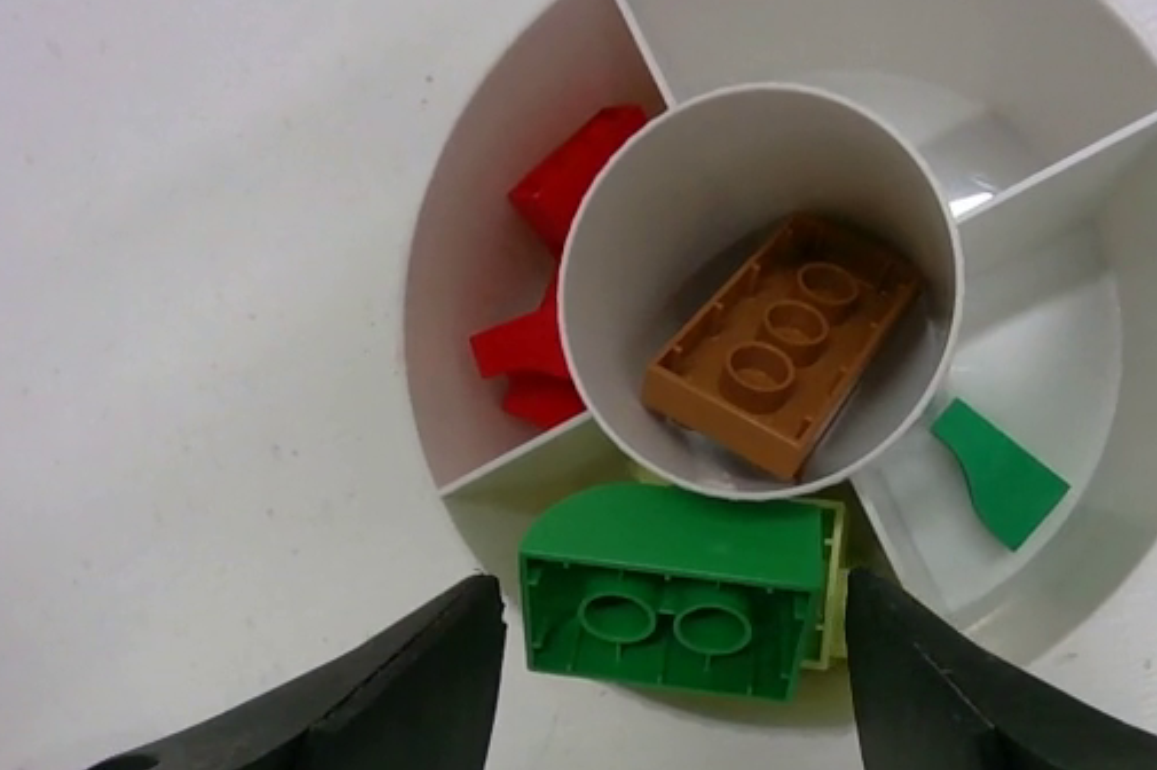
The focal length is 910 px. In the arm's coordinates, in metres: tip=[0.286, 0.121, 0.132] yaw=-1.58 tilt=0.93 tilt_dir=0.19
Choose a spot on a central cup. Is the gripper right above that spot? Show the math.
Central cup: pixel (759, 159)
Where the gripper would land: (674, 591)
Offset right in the image ~ 0.014 m
Offset up in the image ~ 0.072 m
Image right, in the arm's axes = (cos(yaw), sin(yaw)) = (cos(-1.58), sin(-1.58)) = (-0.009, -1.000)
Image up, in the arm's axes = (-sin(yaw), cos(yaw)) = (1.000, -0.009)
Move = offset right * image right + offset up * image up = 0.014 * (-0.009, -1.000) + 0.072 * (1.000, -0.009) = (0.072, -0.015) m
New position = tip + move = (0.286, 0.121) + (0.072, -0.015) = (0.358, 0.106) m
Length of the move = sqrt(0.072**2 + (-0.015)**2) = 0.074 m
Lined up (within 0.02 m)? 0.074 >= 0.02, so no
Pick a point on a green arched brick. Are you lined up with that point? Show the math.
Green arched brick: pixel (667, 633)
Where the gripper would land: (674, 591)
Offset right in the image ~ -0.003 m
Offset up in the image ~ -0.008 m
Image right, in the arm's axes = (cos(yaw), sin(yaw)) = (cos(-1.58), sin(-1.58)) = (-0.009, -1.000)
Image up, in the arm's axes = (-sin(yaw), cos(yaw)) = (1.000, -0.009)
Move = offset right * image right + offset up * image up = -0.003 * (-0.009, -1.000) + (-0.008) * (1.000, -0.009) = (-0.008, 0.003) m
New position = tip + move = (0.286, 0.121) + (-0.008, 0.003) = (0.278, 0.124) m
Length of the move = sqrt((-0.008)**2 + 0.003**2) = 0.009 m
Lined up (within 0.02 m)? 0.009 < 0.02, so yes
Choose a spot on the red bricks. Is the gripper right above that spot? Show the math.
Red bricks: pixel (537, 342)
Where the gripper would land: (674, 591)
Offset right in the image ~ -0.037 m
Offset up in the image ~ 0.048 m
Image right, in the arm's axes = (cos(yaw), sin(yaw)) = (cos(-1.58), sin(-1.58)) = (-0.009, -1.000)
Image up, in the arm's axes = (-sin(yaw), cos(yaw)) = (1.000, -0.009)
Move = offset right * image right + offset up * image up = -0.037 * (-0.009, -1.000) + 0.048 * (1.000, -0.009) = (0.048, 0.037) m
New position = tip + move = (0.286, 0.121) + (0.048, 0.037) = (0.334, 0.158) m
Length of the move = sqrt(0.048**2 + 0.037**2) = 0.061 m
Lined up (within 0.02 m)? 0.061 >= 0.02, so no
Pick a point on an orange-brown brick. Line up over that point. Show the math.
Orange-brown brick: pixel (782, 342)
Where the gripper would land: (674, 591)
Offset right in the image ~ 0.015 m
Offset up in the image ~ 0.044 m
Image right, in the arm's axes = (cos(yaw), sin(yaw)) = (cos(-1.58), sin(-1.58)) = (-0.009, -1.000)
Image up, in the arm's axes = (-sin(yaw), cos(yaw)) = (1.000, -0.009)
Move = offset right * image right + offset up * image up = 0.015 * (-0.009, -1.000) + 0.044 * (1.000, -0.009) = (0.044, -0.015) m
New position = tip + move = (0.286, 0.121) + (0.044, -0.015) = (0.330, 0.106) m
Length of the move = sqrt(0.044**2 + (-0.015)**2) = 0.046 m
Lined up before moving (within 0.02 m)? 0.046 >= 0.02, so no
